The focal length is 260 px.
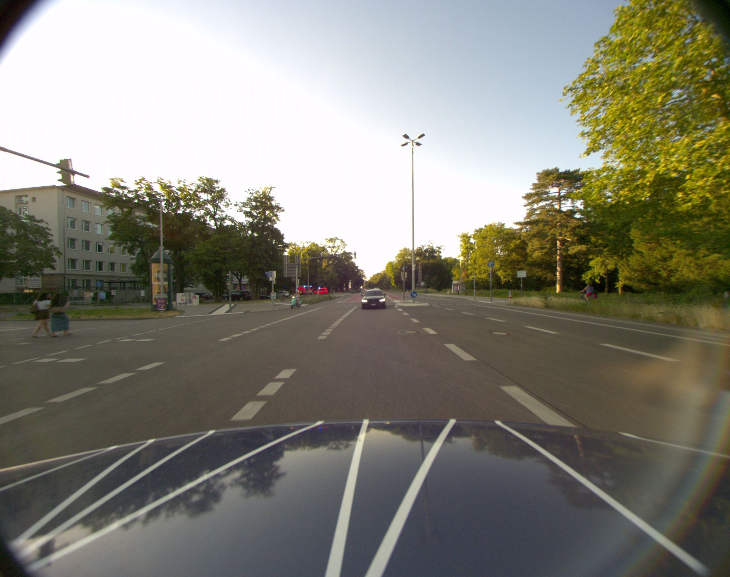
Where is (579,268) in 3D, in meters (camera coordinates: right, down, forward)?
(49.01, -5.34, 59.06)

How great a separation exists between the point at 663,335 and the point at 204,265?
3927 centimetres

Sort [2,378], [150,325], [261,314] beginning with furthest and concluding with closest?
[261,314], [150,325], [2,378]

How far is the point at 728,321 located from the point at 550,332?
568cm

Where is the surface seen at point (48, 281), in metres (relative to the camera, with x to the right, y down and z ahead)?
(-49.01, -1.49, 39.55)

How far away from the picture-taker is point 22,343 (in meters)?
9.19

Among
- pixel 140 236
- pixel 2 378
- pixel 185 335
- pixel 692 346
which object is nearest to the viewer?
pixel 2 378

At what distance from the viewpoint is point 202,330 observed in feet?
37.3

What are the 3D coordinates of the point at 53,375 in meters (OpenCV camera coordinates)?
(-6.69, 1.80, 5.48)

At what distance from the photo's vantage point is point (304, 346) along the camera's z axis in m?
7.49

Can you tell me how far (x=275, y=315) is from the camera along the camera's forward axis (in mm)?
18037

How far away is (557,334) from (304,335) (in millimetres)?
8737

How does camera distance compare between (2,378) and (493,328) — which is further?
(493,328)

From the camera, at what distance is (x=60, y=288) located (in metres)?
39.1

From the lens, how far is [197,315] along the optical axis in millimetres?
19713

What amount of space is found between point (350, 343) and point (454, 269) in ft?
228

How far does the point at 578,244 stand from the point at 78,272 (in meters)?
85.9

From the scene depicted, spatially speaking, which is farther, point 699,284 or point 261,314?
point 699,284

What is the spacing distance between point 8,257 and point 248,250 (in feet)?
67.0

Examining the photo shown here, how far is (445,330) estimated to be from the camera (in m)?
9.62

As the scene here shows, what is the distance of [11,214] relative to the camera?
25012mm

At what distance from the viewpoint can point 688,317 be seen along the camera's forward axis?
10186mm

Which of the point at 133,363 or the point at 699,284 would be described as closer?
the point at 133,363
